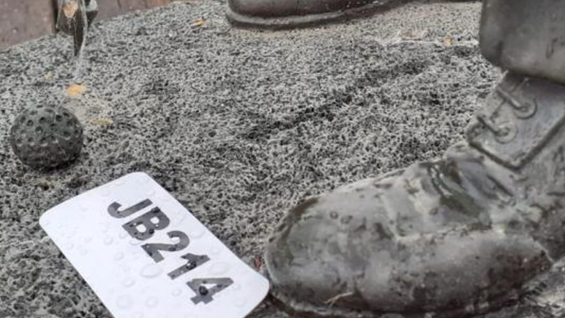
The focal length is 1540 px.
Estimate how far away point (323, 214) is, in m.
0.40
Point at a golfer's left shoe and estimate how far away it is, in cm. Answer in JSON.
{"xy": [511, 202], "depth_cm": 38.8}
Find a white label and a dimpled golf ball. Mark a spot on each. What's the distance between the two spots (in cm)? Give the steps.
White label: at (153, 266), depth ≈ 42.3 cm
Dimpled golf ball: at (47, 136), depth ≈ 46.5 cm
Difference across the image ≈ 5.1 cm
Depth difference = 46.5 - 42.3 = 4.2 cm
Distance = √(difference across the image² + depth difference²) = √(5.1² + 4.2²) = 6.6 cm
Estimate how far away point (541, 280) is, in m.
0.40
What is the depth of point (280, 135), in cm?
48.0
